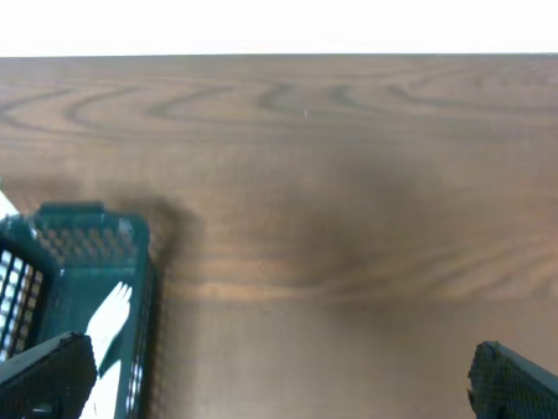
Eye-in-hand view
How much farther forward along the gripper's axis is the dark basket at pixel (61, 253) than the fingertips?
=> 249 millimeters
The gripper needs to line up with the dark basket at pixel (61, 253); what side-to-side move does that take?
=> Left: 202 millimeters
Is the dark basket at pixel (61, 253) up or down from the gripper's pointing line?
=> Down
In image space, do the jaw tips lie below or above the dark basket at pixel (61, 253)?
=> Below
